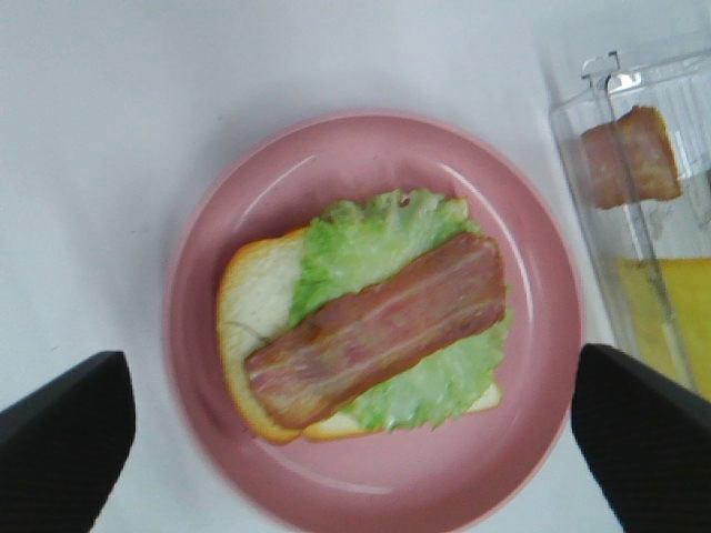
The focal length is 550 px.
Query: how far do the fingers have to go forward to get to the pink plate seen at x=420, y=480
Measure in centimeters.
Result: Around 11.7 centimeters forward.
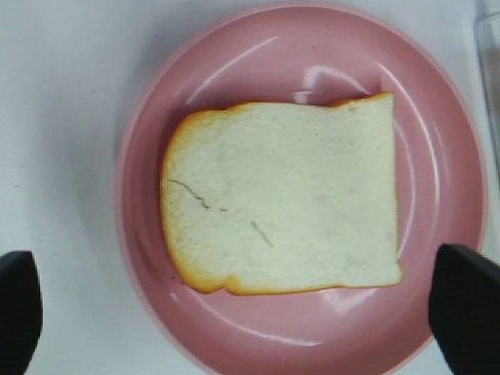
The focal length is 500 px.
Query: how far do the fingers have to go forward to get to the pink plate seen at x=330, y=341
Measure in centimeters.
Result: Around 13.1 centimeters forward.
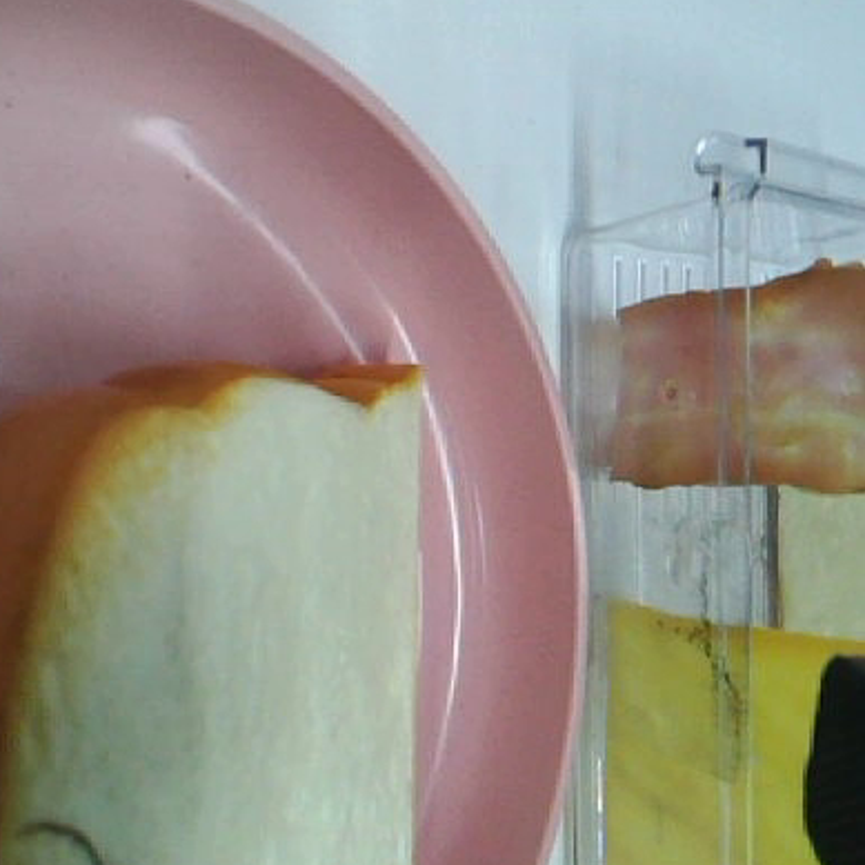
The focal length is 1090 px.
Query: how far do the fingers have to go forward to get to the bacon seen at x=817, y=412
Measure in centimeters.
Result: Around 10.3 centimeters forward.
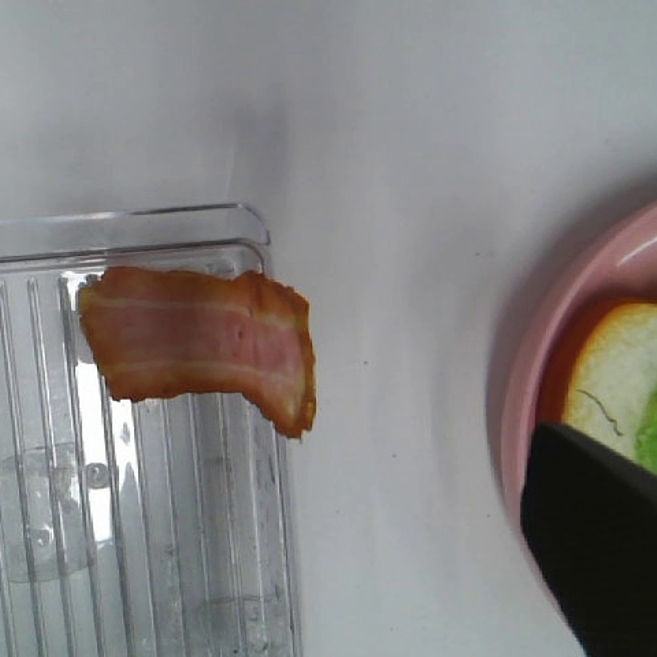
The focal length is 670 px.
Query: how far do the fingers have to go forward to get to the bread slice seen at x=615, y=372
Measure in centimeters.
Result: Around 12.3 centimeters forward.
